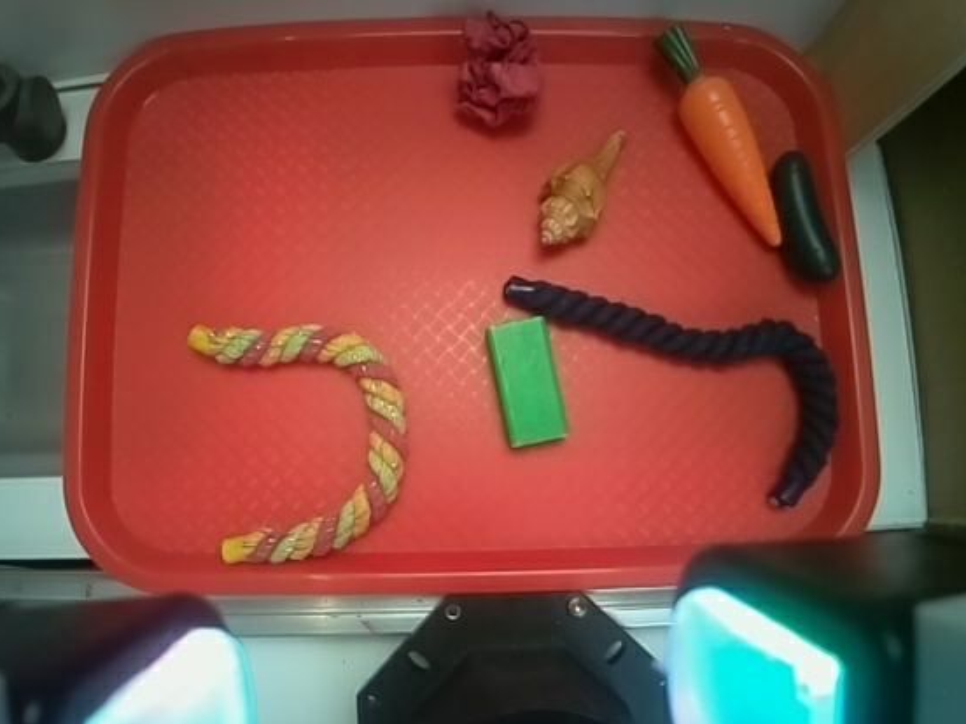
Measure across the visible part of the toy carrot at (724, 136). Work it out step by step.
True size ≈ 2.7 cm
Endpoints: (699, 149), (749, 124)
Apparent size = √((749 - 699)² + (149 - 124)²) = 56 px
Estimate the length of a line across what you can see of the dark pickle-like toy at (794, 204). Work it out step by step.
True size ≈ 6.8 cm
Endpoints: (778, 157), (820, 281)
Apparent size = √((820 - 778)² + (281 - 157)²) = 131 px
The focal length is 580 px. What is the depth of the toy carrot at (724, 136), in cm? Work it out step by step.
Depth = focal length × true size / apparent size = 580 × 2.7 / 56 = 28.0 cm
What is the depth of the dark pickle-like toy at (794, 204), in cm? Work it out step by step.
Depth = focal length × true size / apparent size = 580 × 6.8 / 131 = 30.1 cm
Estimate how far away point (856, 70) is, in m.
0.276
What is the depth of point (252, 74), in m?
0.309
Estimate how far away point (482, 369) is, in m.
0.296
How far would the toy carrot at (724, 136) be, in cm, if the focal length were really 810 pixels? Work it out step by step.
Depth = focal length × true size / apparent size = 810 × 2.7 / 56 = 39.1 cm
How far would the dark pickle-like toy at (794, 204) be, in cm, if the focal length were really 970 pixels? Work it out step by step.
Depth = focal length × true size / apparent size = 970 × 6.8 / 131 = 50.4 cm
